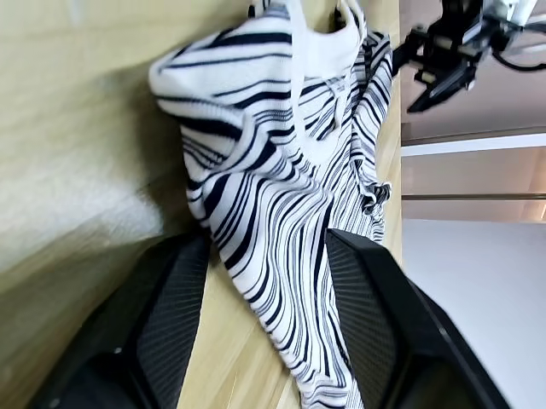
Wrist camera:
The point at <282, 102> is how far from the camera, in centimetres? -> It's 10.1 centimetres away.
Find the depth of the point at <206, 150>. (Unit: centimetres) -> Somewhere near 7.9 centimetres.
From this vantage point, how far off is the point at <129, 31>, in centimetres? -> About 7.3 centimetres from the camera.
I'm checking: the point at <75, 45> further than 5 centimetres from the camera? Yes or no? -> yes
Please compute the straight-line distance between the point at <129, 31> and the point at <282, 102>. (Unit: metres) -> That's roughly 0.053 metres.
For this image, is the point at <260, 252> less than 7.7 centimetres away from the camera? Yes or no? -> no
